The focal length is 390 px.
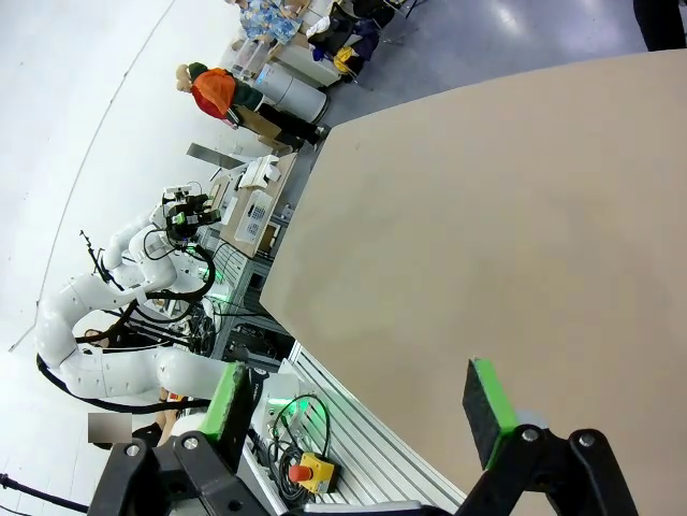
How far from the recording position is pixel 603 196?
37.1 cm

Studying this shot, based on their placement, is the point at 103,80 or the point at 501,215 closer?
the point at 501,215

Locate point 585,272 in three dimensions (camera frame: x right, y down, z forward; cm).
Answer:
(26.0, 0.8, 36.5)

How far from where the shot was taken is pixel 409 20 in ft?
10.770

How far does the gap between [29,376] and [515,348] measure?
3780mm

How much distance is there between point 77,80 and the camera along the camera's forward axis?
2605 millimetres

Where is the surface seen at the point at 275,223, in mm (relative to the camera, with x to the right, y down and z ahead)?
(-393, -238, 2165)

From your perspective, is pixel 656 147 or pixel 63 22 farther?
pixel 63 22

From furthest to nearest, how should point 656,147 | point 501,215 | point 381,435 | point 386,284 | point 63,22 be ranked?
point 63,22
point 381,435
point 386,284
point 501,215
point 656,147

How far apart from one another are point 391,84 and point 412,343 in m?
2.999

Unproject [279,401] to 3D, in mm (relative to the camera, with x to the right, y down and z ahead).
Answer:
(-176, 367, 997)

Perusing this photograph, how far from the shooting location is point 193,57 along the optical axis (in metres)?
3.094

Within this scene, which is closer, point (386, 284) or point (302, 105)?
point (386, 284)

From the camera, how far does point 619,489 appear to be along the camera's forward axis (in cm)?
6.6

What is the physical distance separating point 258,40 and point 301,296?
323.9cm

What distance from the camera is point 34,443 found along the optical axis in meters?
2.485

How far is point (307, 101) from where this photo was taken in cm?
357.9

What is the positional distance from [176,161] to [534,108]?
3331 millimetres

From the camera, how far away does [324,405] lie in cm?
93.1

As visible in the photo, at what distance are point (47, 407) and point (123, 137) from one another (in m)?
2.546

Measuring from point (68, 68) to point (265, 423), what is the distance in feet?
11.444

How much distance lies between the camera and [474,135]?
0.602 m

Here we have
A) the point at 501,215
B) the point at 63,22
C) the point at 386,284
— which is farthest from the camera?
the point at 63,22
